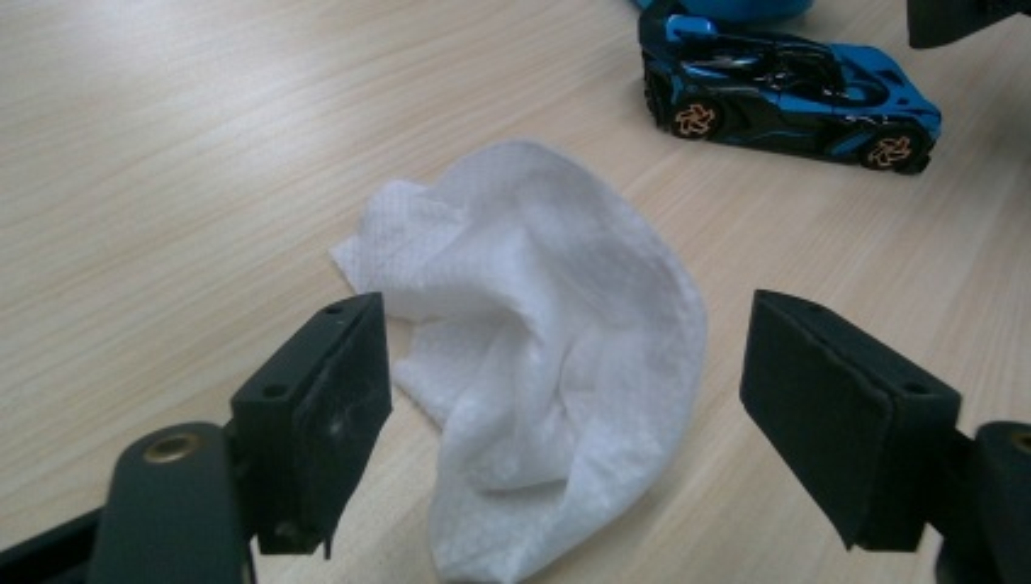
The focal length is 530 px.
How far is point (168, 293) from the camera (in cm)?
17.1
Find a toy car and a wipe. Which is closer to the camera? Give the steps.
Toy car: at (759, 91), depth ≈ 23.0 cm
Wipe: at (528, 490), depth ≈ 14.5 cm
Depths: 14.5 < 23.0
Closer: wipe
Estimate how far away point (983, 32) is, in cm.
34.8
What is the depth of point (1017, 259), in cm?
22.1
